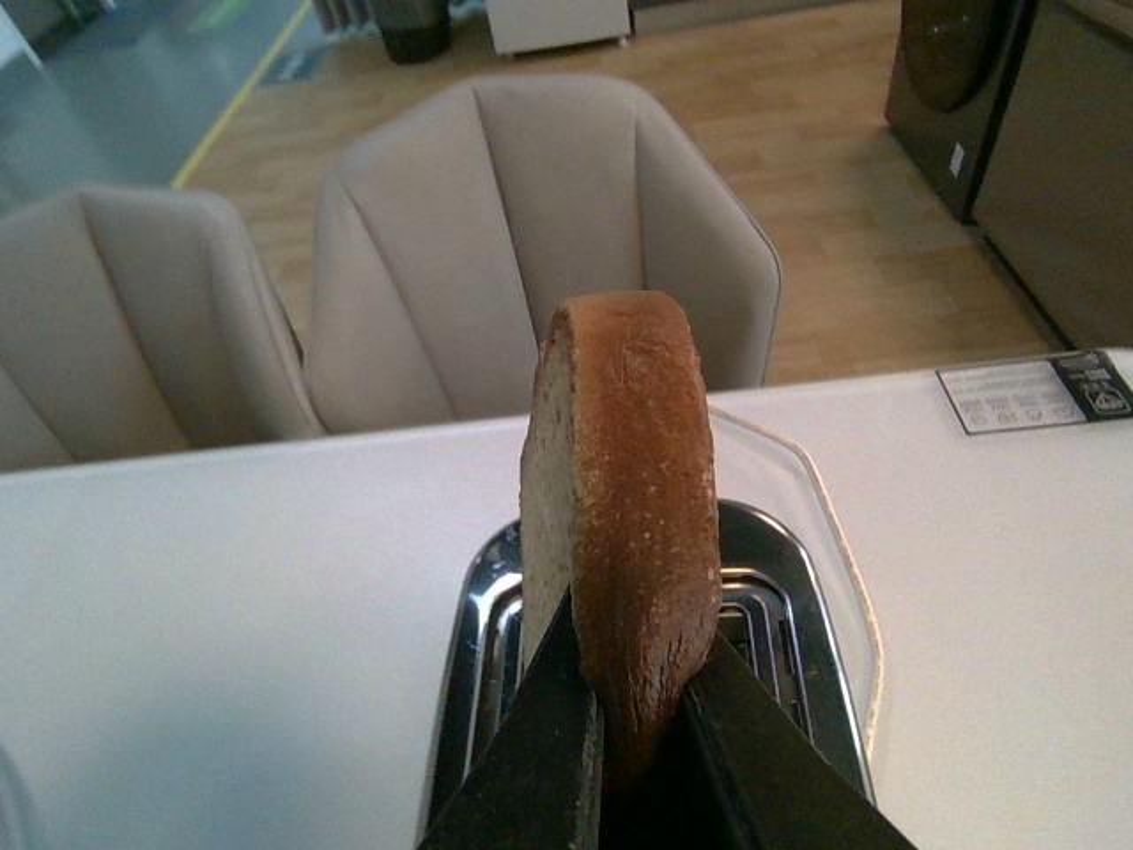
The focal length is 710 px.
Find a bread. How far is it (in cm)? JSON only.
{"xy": [615, 477], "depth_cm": 7.7}
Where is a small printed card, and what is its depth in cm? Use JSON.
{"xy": [1075, 388], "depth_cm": 56.1}
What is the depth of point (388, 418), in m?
0.749
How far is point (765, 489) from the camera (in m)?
0.544
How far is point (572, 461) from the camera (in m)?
0.083
